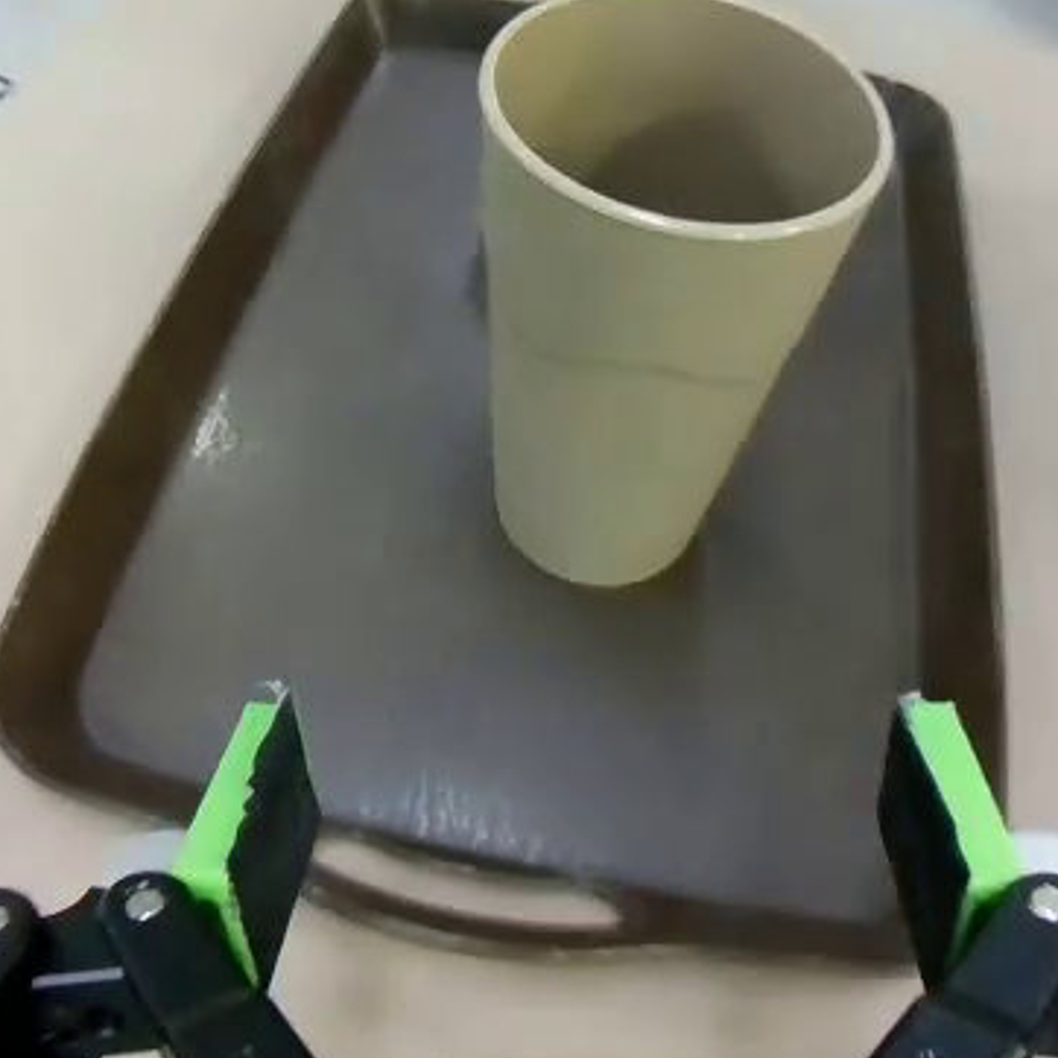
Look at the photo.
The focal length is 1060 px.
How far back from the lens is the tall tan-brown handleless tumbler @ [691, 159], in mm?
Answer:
~264 millimeters
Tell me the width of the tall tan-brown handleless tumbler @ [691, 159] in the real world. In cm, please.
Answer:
~7.5 centimeters
